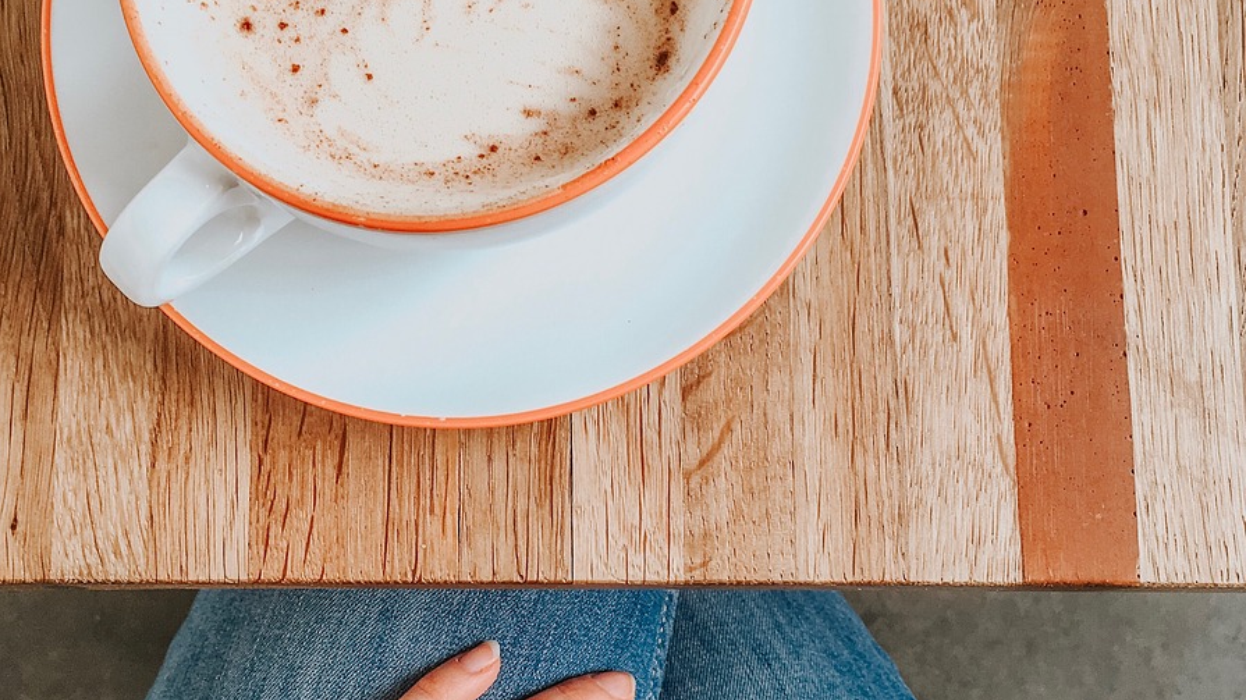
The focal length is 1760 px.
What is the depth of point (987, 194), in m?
0.344
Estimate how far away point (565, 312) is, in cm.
31.7
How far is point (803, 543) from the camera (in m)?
0.340
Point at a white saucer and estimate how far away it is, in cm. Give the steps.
Location: (550, 274)
Edges: (93, 253), (870, 105)
Size in pixels = sqrt((870 - 93)^2 + (253 - 105)^2) = 791 px
Actual size ≈ 14.3 cm
Depth = focal length * actual size / size in pixels = 1760 * 14.3 / 791 = 31.8 cm
